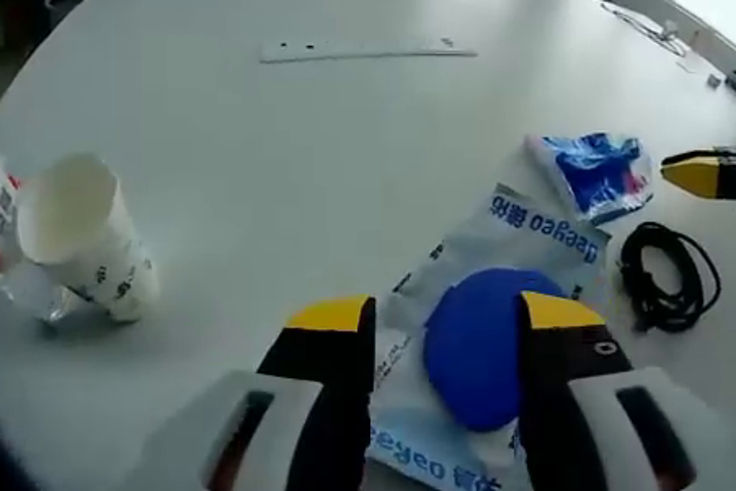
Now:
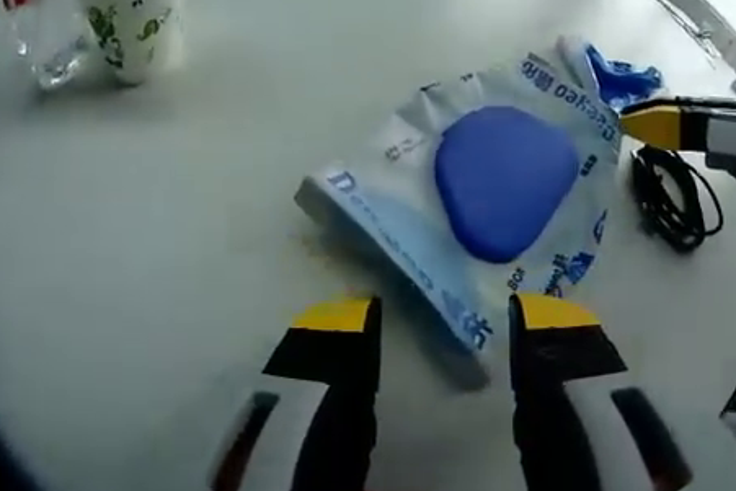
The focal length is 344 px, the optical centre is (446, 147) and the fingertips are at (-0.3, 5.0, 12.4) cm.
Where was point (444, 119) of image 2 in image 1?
[424, 310]
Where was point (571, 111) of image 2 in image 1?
[550, 246]
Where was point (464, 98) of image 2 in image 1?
[439, 278]
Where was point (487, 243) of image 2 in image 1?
[484, 417]
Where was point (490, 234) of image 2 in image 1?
[486, 407]
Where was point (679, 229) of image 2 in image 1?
[675, 315]
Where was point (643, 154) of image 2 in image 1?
[631, 248]
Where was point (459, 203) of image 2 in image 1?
[453, 389]
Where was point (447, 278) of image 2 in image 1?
[455, 457]
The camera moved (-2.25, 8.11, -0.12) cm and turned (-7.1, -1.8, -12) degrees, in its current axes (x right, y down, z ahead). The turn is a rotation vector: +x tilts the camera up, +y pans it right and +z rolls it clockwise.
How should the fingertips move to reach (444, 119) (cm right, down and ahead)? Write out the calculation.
In image 1: (424, 310)
Lens distortion: too large to triangulate
Depth ≈ 18.8 cm
Right of the camera = (x − centre x) × depth / focal length = (444 − 446) × 18.8 / 344 = -0.1 cm
Down from the camera = (y − centre y) × depth / focal length = (119 − 147) × 18.8 / 344 = -1.5 cm
Offset = (right, down, depth) − fingertips = (-0.1, -1.5, 18.8) − (-0.3, 5.0, 12.4) = (0.2, -6.5, 6.4) cm
Is that point where the fingertips would close? no
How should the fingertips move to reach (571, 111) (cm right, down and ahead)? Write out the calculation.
In image 1: (550, 246)
Lens distortion: too large to triangulate
Depth ≈ 23.8 cm
Right of the camera ≈ 9.1 cm
Down from the camera ≈ -2.6 cm
Offset = (right, down, depth) − fingertips = (9.1, -2.6, 23.8) − (-0.3, 5.0, 12.4) = (9.4, -7.6, 11.4) cm
Is that point where the fingertips would close? no
